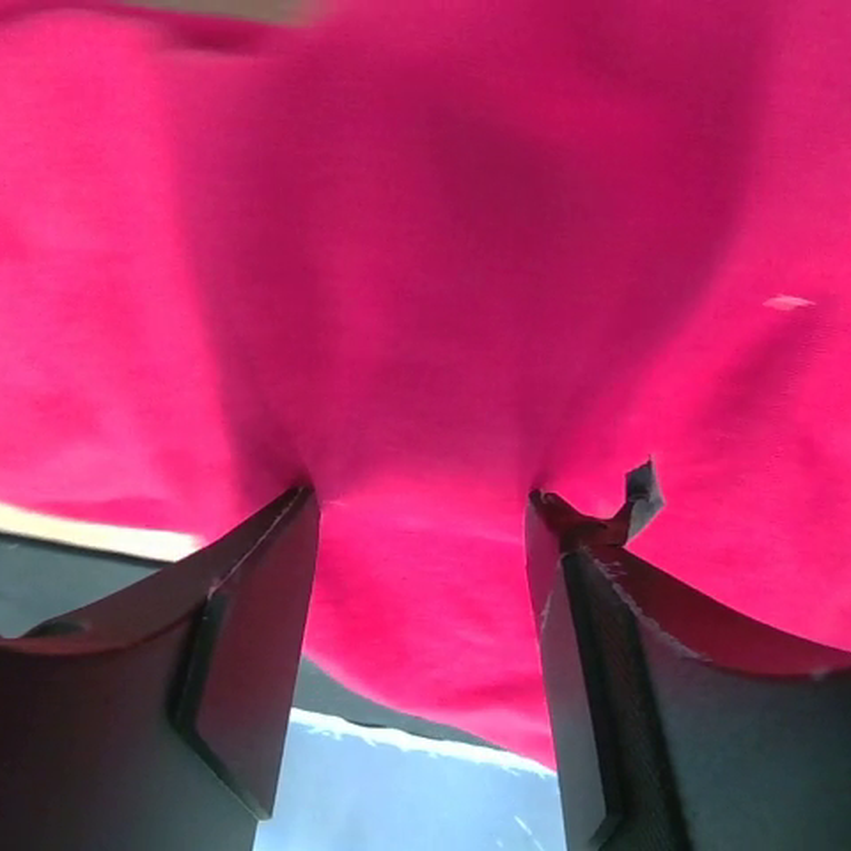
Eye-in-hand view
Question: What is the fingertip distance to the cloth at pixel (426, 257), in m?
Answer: My estimate: 0.05 metres.

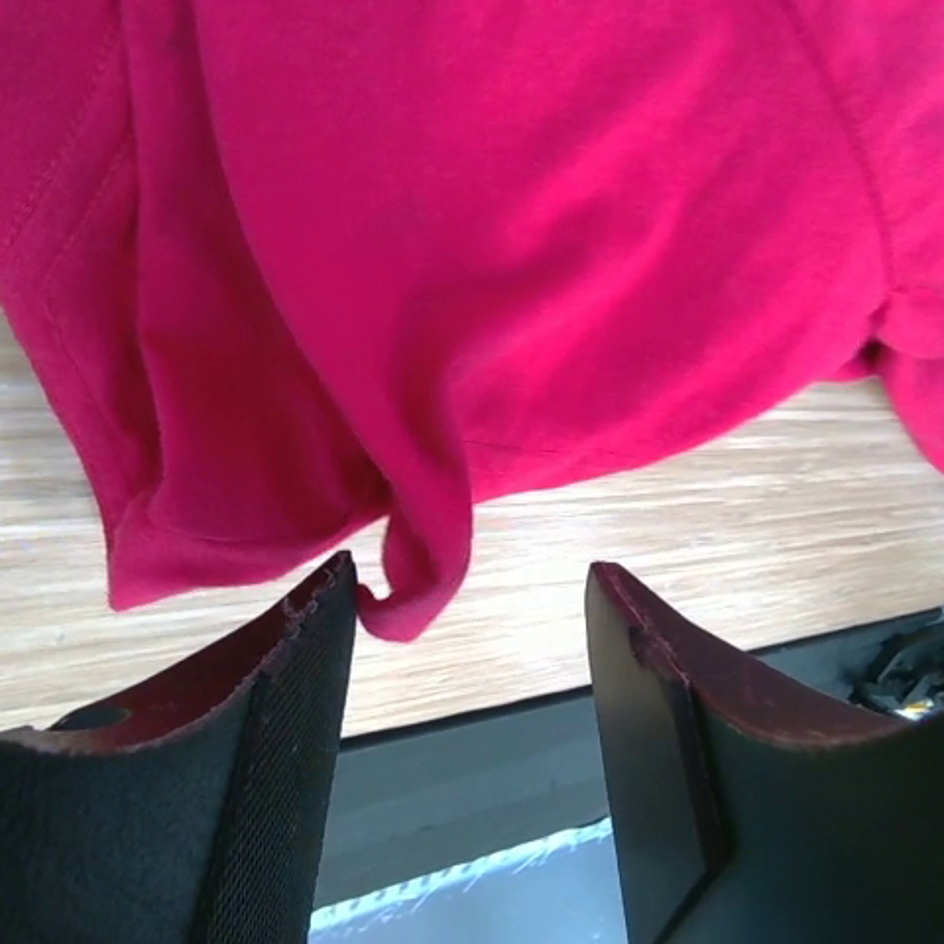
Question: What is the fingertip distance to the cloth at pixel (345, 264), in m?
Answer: My estimate: 0.06 metres.

